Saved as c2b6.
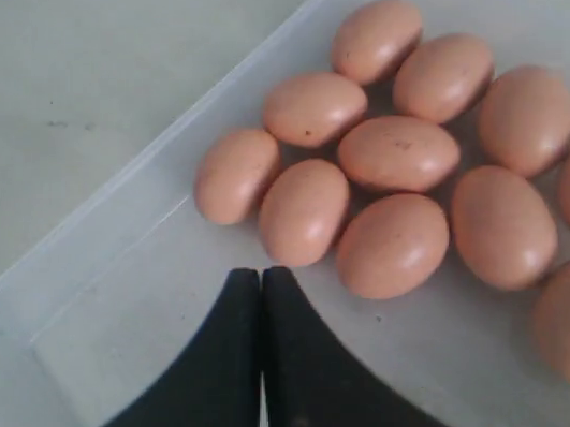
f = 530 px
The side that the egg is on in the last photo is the right.
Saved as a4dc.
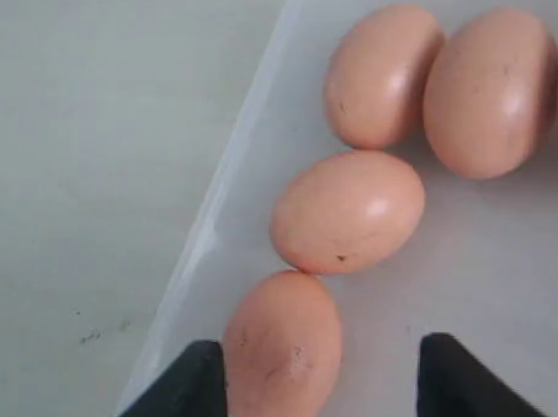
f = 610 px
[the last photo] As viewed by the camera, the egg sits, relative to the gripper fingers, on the right.
